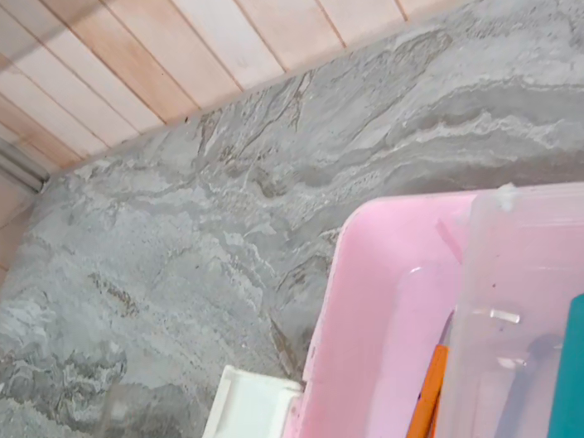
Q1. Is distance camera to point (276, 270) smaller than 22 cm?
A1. No

